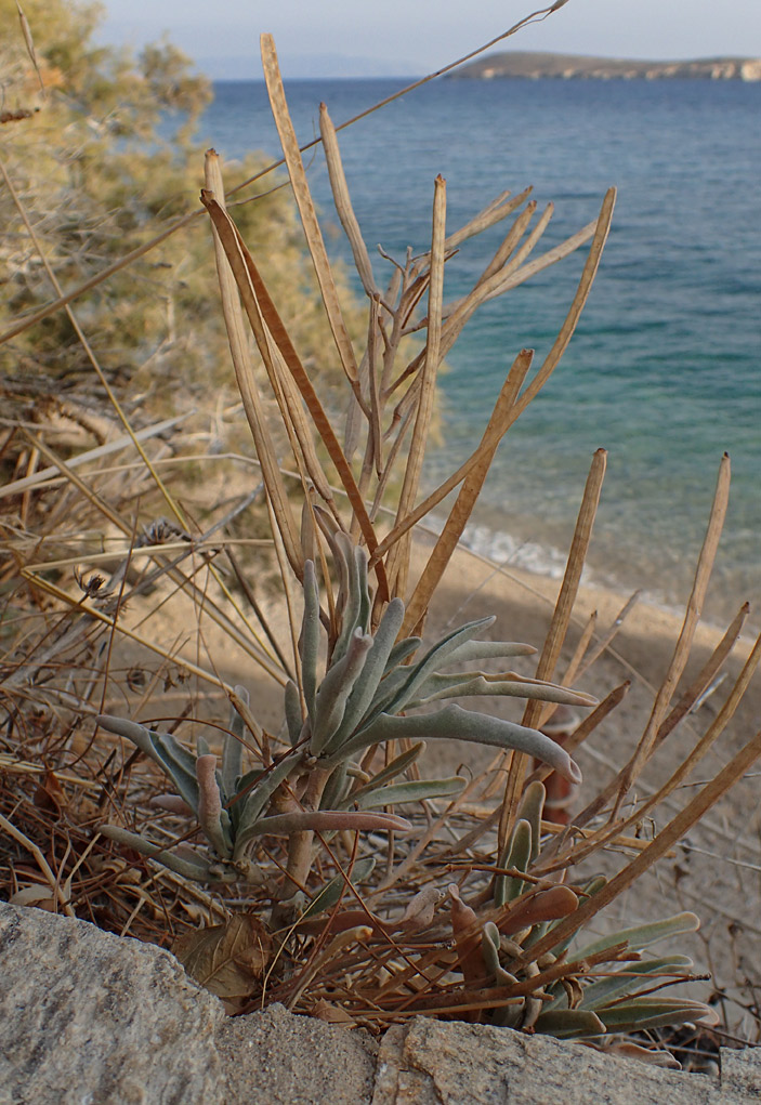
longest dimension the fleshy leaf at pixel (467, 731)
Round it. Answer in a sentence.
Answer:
The length of the fleshy leaf at pixel (467, 731) is about 7 centimeters.
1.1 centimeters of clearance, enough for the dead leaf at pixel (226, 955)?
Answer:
No.
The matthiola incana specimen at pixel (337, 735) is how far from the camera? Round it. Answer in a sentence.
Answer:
The matthiola incana specimen at pixel (337, 735) appears at a camera distance of 41 centimeters.
